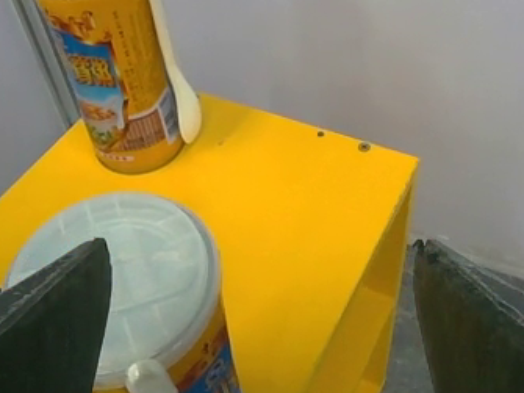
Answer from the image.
Prompt: Would the white lid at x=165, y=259 appear on the left or right if this photo were shown unmirrored?
Response: Left

Prompt: Splitting the photo down the middle, which half would be wrong to throw away if the white lid is needed, left or right?
Response: Left

